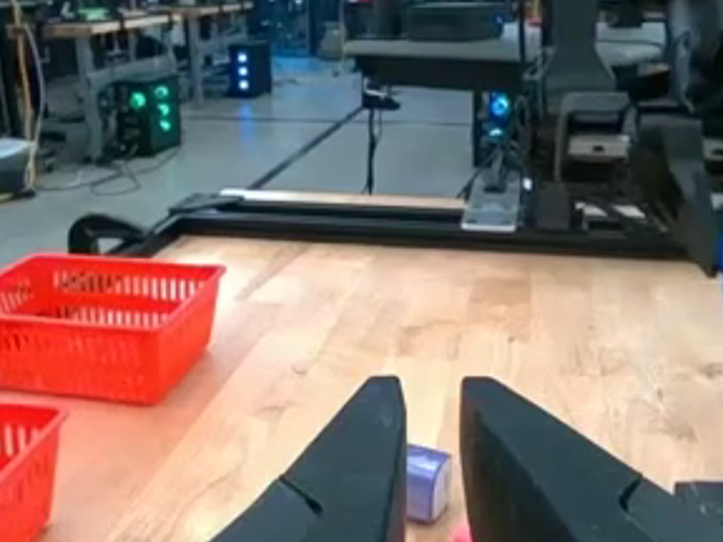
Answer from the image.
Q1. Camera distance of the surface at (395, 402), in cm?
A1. 9.7cm

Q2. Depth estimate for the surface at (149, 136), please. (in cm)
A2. 441.4cm

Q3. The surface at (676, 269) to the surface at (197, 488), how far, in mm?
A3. 472mm

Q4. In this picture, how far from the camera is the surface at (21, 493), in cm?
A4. 35.3cm

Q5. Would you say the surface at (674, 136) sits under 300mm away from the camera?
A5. no

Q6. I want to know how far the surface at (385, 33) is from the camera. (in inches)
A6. 47.2in

